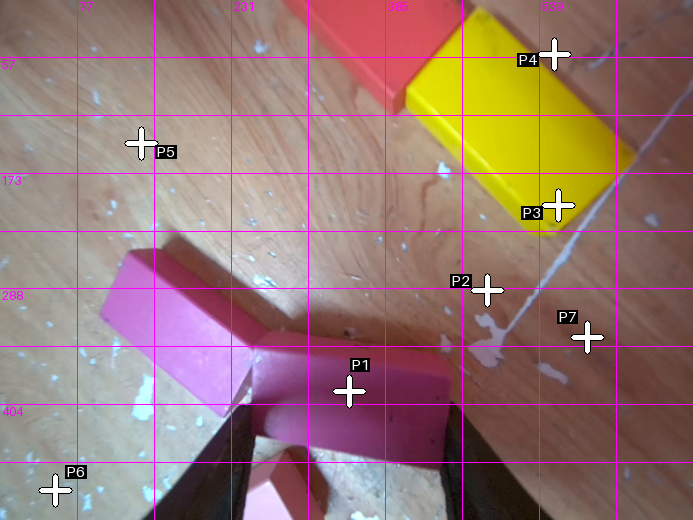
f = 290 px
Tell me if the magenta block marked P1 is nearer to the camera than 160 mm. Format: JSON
{"answer": true}
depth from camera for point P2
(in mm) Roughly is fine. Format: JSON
{"answer_mm": 100}
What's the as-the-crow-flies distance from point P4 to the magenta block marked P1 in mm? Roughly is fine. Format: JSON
{"answer_mm": 117}
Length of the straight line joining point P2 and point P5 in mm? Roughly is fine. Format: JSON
{"answer_mm": 149}
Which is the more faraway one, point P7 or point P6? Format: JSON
{"answer": "point P6"}
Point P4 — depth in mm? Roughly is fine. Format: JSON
{"answer_mm": 92}
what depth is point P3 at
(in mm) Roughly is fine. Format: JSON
{"answer_mm": 81}
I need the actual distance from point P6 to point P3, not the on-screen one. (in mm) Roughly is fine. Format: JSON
{"answer_mm": 243}
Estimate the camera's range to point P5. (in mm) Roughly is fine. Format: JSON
{"answer_mm": 124}
